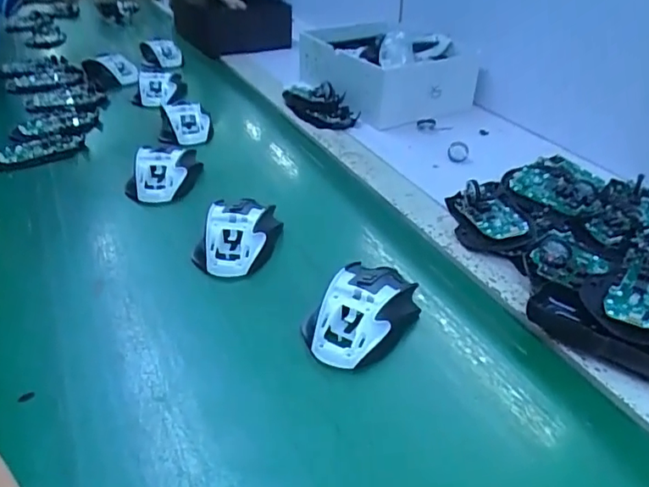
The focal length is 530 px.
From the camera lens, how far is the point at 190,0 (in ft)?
3.480

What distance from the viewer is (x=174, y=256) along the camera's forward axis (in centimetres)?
51.5

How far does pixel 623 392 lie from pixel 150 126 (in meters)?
0.645

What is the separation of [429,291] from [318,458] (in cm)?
19.3

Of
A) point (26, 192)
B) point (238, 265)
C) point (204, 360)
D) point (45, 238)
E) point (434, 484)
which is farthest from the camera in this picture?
point (26, 192)

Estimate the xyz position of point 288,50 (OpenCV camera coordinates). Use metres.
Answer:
(-0.071, -0.382, 1.060)

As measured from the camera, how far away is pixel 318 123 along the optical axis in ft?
2.563

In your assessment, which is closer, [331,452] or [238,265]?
[331,452]

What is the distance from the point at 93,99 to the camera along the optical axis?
81.5 cm

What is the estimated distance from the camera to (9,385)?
1.276ft

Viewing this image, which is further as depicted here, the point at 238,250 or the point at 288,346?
the point at 238,250

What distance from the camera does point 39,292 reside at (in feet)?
1.573

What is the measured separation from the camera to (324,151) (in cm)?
73.0

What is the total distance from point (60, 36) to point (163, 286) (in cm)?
91.5

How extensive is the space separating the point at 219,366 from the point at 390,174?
337mm

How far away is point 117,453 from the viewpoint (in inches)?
13.53

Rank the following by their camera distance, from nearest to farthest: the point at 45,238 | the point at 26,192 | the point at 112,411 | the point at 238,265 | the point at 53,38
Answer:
the point at 112,411, the point at 238,265, the point at 45,238, the point at 26,192, the point at 53,38

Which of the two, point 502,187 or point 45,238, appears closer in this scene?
point 45,238

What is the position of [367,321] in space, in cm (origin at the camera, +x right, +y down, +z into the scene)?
(3.3, 6.0, 40.7)

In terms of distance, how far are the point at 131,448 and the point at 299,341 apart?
14.2 cm

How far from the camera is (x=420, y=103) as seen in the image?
0.816 meters

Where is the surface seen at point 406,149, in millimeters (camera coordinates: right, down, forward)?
(113, -130, 740)

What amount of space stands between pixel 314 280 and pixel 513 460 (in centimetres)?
22.1
